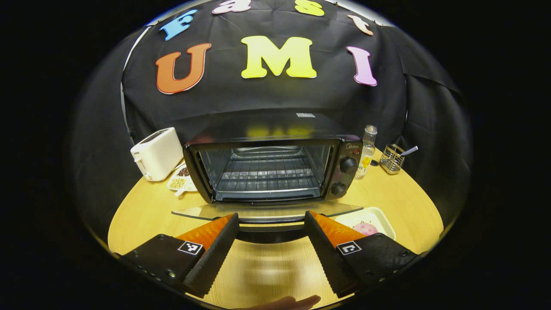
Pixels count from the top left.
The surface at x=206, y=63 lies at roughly 0.404m from the camera.
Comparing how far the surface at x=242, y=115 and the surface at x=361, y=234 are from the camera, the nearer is the surface at x=361, y=234.
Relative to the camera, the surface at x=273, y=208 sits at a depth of 0.302m.
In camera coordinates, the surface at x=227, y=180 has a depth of 0.325m.
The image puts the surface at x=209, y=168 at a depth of 0.264m.
